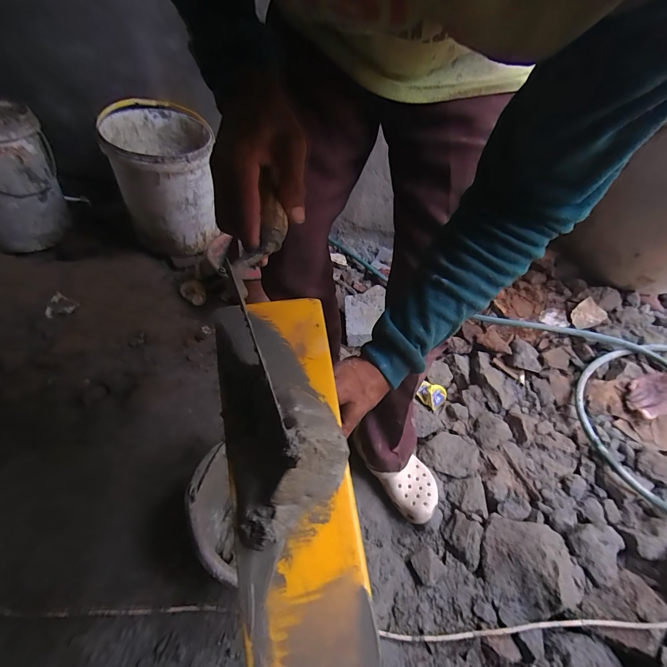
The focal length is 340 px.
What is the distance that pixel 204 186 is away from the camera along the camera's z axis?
104.6 cm

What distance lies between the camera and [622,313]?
1093 millimetres

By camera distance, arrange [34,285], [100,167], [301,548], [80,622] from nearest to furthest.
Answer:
[301,548] < [80,622] < [34,285] < [100,167]

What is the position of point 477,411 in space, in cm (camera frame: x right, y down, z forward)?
(39.9, 21.8, 93.3)

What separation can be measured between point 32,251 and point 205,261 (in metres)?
0.544

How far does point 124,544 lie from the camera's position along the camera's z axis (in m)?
0.618

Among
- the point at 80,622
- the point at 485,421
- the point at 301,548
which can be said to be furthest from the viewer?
the point at 485,421

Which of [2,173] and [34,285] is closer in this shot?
[2,173]

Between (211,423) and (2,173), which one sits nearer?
(211,423)

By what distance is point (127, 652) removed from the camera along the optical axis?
0.525m

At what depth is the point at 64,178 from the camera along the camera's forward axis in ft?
3.638

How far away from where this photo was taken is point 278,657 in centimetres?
19.8

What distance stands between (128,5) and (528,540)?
5.325 ft

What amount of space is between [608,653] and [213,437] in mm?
868

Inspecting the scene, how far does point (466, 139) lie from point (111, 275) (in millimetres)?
1163

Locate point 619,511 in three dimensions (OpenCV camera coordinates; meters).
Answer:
(0.630, 0.391, 0.740)

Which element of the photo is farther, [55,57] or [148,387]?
[55,57]

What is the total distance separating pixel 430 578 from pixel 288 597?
1.930 ft

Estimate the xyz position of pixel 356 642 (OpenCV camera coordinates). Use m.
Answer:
(0.014, 0.186, 0.202)

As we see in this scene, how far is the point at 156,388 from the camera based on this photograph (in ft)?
2.782

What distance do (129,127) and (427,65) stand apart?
999mm

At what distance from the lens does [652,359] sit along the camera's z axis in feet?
3.169

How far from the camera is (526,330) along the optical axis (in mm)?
1051
